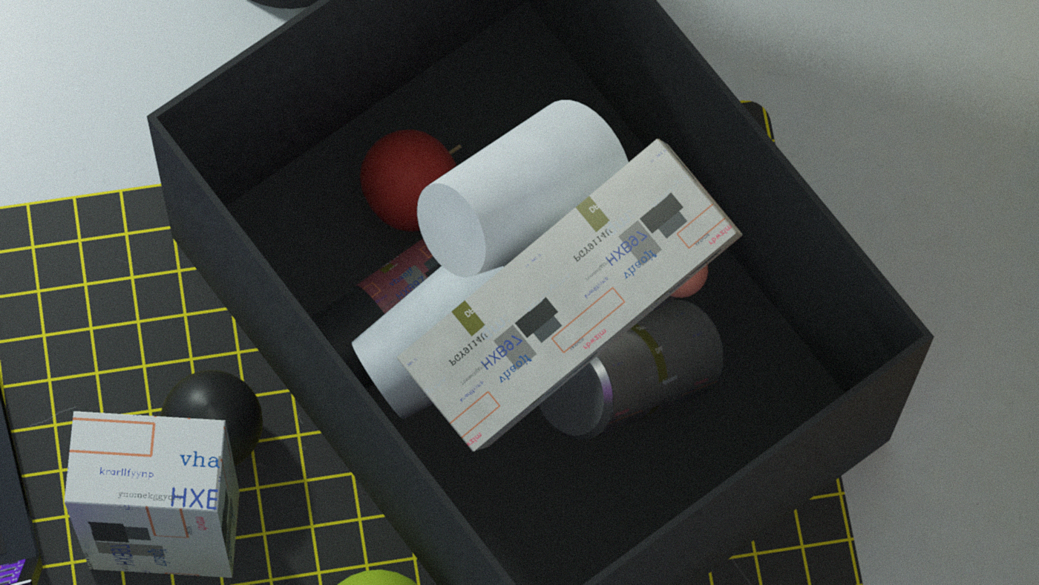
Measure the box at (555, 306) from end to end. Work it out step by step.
Physical size ≈ 20.6 cm
Endpoints: (436, 406), (701, 186)
Size in the image = √((701 − 436)² + (406 − 186)²) = 344 px
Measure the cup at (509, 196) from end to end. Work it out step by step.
Physical size ≈ 13.3 cm
Endpoints: (430, 249), (611, 129)
Size in the image = √((611 − 430)² + (249 − 129)²) = 217 px
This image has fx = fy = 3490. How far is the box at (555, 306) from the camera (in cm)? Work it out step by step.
Depth = focal length × physical size / size in the image = 3490 × 20.6 / 344 = 209.0 cm
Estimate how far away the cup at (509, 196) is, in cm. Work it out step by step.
Depth = focal length × physical size / size in the image = 3490 × 13.3 / 217 = 213.9 cm
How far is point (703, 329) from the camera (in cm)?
227.2
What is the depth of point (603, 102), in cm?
238.7
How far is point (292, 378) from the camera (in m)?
2.273
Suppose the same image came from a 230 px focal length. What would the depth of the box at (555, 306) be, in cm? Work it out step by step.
Depth = focal length × physical size / size in the image = 230 × 20.6 / 344 = 13.8 cm
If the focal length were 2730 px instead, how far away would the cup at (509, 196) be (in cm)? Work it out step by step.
Depth = focal length × physical size / size in the image = 2730 × 13.3 / 217 = 167.3 cm
